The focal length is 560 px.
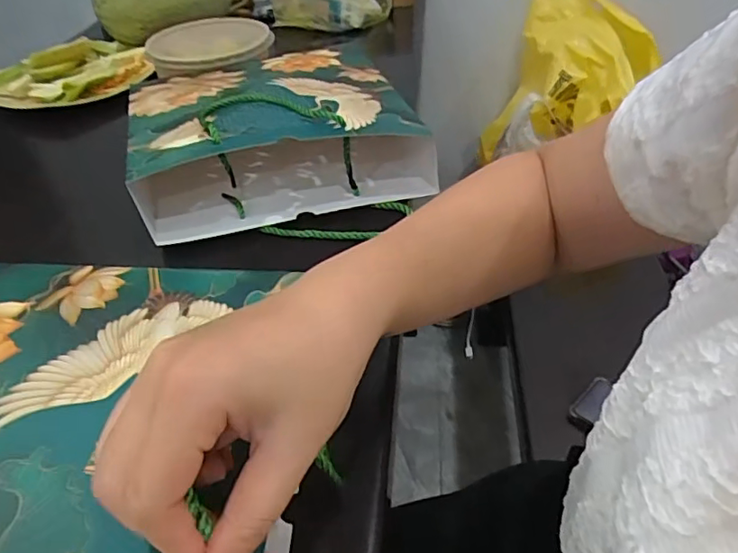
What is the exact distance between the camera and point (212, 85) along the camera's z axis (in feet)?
1.837

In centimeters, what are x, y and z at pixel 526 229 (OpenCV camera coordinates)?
(9.5, -2.8, 34.2)

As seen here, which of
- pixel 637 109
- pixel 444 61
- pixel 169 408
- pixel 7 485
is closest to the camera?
pixel 169 408

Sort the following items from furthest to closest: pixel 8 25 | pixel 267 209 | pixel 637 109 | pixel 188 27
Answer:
pixel 8 25 → pixel 188 27 → pixel 267 209 → pixel 637 109

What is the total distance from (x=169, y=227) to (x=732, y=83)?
0.403m

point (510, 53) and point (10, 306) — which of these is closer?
point (10, 306)

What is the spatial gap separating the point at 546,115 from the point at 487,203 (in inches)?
29.55

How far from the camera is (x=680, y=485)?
0.734 feet

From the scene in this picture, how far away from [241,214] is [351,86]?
0.166 meters

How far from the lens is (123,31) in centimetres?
80.4

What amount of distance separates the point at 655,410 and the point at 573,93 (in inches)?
33.34

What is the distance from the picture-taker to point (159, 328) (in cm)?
30.2

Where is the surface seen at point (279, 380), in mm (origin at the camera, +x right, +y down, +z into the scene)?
(-33, 38, 200)

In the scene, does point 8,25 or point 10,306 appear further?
point 8,25

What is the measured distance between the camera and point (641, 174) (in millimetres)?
283

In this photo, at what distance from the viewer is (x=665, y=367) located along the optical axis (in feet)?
0.816

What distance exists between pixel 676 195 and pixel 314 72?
399mm

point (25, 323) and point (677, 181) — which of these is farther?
point (25, 323)

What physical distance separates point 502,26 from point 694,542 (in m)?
1.122

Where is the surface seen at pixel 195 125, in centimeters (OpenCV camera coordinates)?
(-14.7, -12.7, 47.3)

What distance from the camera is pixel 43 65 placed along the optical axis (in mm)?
727

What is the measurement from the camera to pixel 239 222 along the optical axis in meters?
0.477

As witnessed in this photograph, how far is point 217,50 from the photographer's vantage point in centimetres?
62.0
